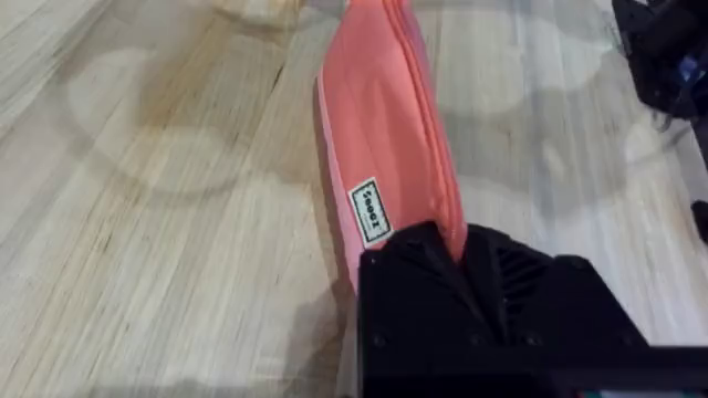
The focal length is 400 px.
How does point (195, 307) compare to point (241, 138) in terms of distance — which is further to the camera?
point (241, 138)

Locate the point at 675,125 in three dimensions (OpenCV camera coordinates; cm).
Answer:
(36.4, -8.7, 45.1)

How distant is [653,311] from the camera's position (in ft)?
1.039

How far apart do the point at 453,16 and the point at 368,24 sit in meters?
0.231

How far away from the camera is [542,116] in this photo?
1.286 feet

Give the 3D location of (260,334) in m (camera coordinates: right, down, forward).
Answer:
(-0.051, 0.075, 0.229)

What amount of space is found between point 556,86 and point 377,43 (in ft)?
0.909

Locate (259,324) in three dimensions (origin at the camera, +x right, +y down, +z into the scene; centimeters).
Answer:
(-5.2, 7.0, 23.1)

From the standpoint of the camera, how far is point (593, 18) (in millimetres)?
515

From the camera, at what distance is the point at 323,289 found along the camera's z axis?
0.825 feet

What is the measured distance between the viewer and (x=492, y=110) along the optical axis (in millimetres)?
377

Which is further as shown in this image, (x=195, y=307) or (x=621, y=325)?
(x=195, y=307)

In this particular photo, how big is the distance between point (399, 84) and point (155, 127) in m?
0.168

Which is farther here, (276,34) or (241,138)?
(276,34)

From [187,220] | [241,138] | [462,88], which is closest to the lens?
[187,220]

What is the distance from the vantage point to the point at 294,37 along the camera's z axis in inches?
13.78

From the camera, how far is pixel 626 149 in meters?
0.404

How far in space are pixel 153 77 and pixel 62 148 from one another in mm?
79

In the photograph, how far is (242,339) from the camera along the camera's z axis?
225 mm

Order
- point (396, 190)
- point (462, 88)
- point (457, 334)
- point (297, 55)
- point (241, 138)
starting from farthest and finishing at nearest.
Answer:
point (462, 88)
point (297, 55)
point (241, 138)
point (396, 190)
point (457, 334)

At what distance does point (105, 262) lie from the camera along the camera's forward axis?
8.83 inches

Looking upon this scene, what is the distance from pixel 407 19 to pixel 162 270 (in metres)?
0.201

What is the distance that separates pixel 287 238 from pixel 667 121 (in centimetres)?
45.3
